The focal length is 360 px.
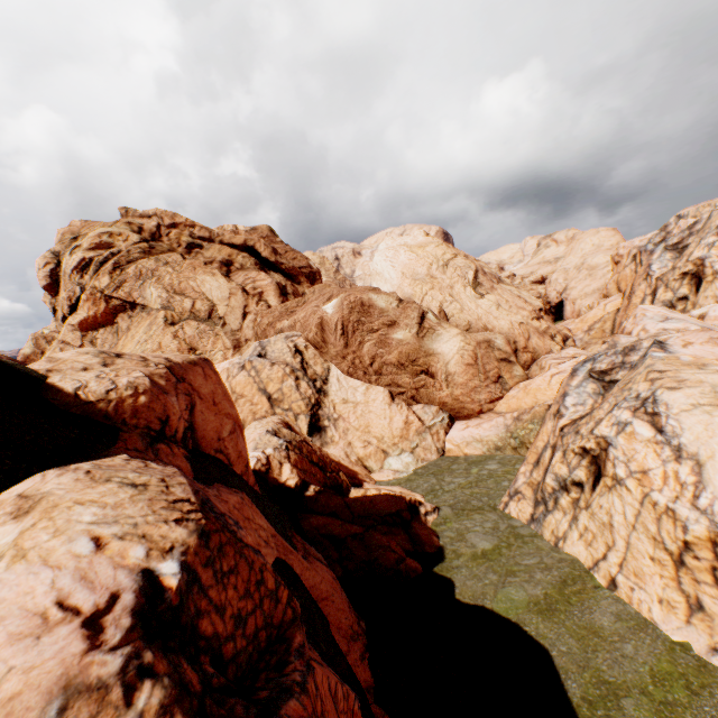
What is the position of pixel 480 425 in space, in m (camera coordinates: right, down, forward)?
(9.12, 5.00, 26.91)

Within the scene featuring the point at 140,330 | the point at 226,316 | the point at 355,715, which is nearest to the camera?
the point at 355,715

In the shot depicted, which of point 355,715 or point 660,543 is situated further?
point 660,543

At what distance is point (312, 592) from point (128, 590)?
6788 mm

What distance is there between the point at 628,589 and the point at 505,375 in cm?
2083

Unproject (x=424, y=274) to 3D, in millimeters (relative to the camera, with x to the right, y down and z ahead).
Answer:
(6844, -8833, 37438)

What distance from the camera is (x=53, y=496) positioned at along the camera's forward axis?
340cm

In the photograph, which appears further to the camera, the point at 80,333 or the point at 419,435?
the point at 80,333

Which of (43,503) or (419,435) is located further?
(419,435)

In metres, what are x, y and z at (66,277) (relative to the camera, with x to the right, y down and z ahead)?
(-29.15, -8.11, 35.81)

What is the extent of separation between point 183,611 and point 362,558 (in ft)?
39.8

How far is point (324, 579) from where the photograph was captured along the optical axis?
30.2ft

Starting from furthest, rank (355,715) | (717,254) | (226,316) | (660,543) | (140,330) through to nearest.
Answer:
1. (226,316)
2. (140,330)
3. (717,254)
4. (660,543)
5. (355,715)

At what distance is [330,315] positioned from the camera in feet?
100

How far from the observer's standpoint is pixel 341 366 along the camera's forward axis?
30297mm

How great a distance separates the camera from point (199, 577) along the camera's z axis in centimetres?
316

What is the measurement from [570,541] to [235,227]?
5769 centimetres

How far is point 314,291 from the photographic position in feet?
129

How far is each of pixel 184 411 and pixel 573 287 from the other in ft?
222

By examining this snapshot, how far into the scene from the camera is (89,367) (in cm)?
772

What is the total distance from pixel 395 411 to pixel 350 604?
17957 millimetres

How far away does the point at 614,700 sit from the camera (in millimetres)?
7836

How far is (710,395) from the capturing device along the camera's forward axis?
33.9 ft
